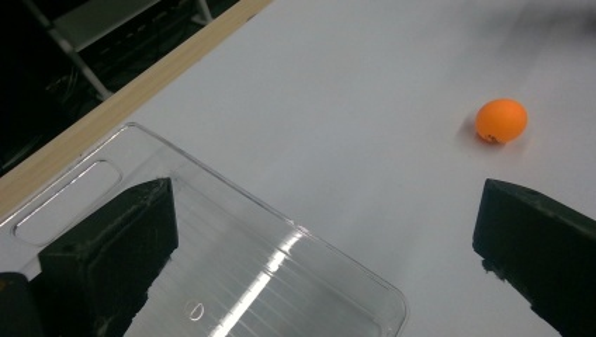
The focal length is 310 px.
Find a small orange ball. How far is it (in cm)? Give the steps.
Location: (502, 117)
Edge pixels: (501, 98), (501, 142)
Apparent span = 142 − 98 = 44 px
True span ≈ 3.9 cm
Depth = focal length × true span / apparent span = 310 × 3.9 / 44 = 27.5 cm
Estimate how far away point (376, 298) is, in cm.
22.9
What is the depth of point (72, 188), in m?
0.266
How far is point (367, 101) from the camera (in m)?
0.348
